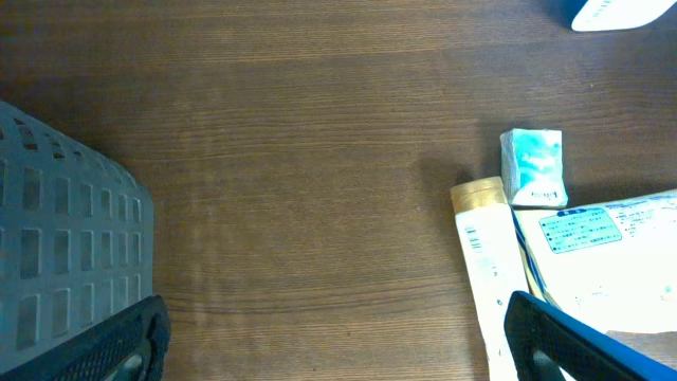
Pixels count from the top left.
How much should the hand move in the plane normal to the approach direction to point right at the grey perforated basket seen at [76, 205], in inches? 6.8 in to the left / 1.3 in down
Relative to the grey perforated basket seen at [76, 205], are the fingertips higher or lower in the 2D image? lower
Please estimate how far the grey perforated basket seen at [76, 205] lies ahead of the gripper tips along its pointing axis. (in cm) 12.4 cm
